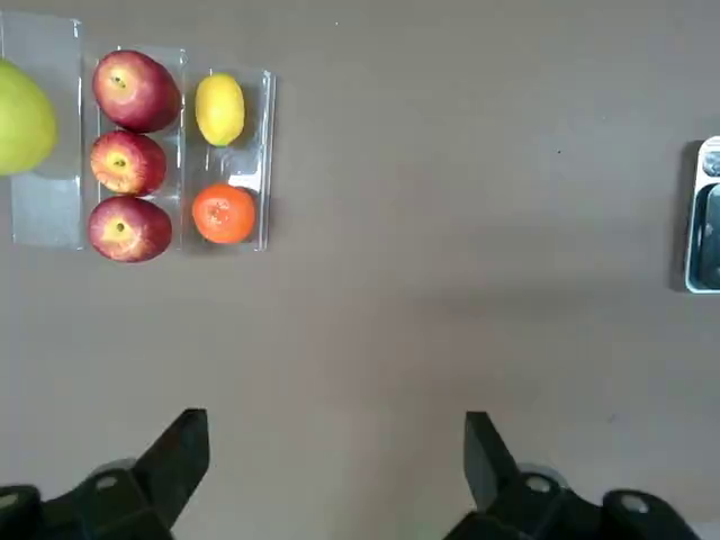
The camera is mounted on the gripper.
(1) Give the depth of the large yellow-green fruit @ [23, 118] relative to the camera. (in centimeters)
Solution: 38.9 centimeters.
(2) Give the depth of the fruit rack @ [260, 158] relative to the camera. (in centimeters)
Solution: 58.2 centimeters.
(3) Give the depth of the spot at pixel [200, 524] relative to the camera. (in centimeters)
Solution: 67.8 centimeters.
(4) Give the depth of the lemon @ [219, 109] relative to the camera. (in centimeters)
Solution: 50.7 centimeters.
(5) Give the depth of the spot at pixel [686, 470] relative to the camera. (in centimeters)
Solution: 64.9 centimeters.
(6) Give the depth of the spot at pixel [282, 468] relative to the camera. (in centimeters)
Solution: 66.0 centimeters.
